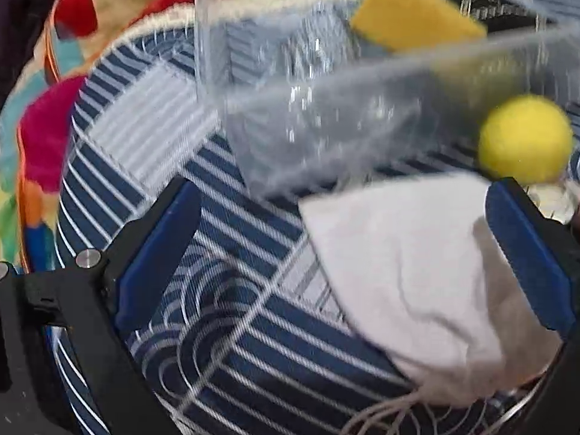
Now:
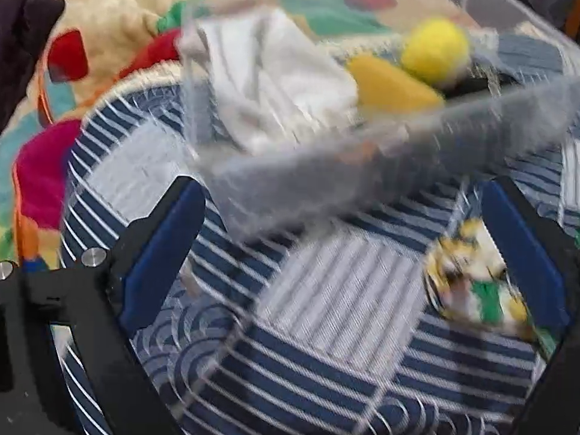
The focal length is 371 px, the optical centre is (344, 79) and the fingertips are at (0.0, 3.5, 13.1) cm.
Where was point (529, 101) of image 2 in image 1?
[571, 42]
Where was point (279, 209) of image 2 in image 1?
[305, 157]
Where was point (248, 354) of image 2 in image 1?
[268, 330]
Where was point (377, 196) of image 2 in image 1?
[413, 144]
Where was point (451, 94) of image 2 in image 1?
[492, 29]
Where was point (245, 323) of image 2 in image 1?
[265, 294]
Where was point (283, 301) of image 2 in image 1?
[310, 267]
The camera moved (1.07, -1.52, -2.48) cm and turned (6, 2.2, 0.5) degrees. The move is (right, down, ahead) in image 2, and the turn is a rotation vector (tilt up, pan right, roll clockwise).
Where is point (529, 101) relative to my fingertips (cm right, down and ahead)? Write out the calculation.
In image 1: (571, 42)
Lens distortion: too large to triangulate
Estimated depth ~ 19.5 cm
Right of the camera ~ 10.7 cm
Down from the camera ~ 1.3 cm
Offset = (right, down, depth) - fingertips = (10.7, 1.3, 19.5) - (0.0, 3.5, 13.1) = (10.7, -2.2, 6.4) cm
Between the fingers? no
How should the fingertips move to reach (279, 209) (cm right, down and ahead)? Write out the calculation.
In image 1: (305, 157)
Lens distortion: too large to triangulate
Estimated depth ~ 17.5 cm
Right of the camera ~ -3.3 cm
Down from the camera ~ 6.5 cm
Offset = (right, down, depth) - fingertips = (-3.3, 6.5, 17.5) - (0.0, 3.5, 13.1) = (-3.3, 3.0, 4.4) cm
Between the fingers? no
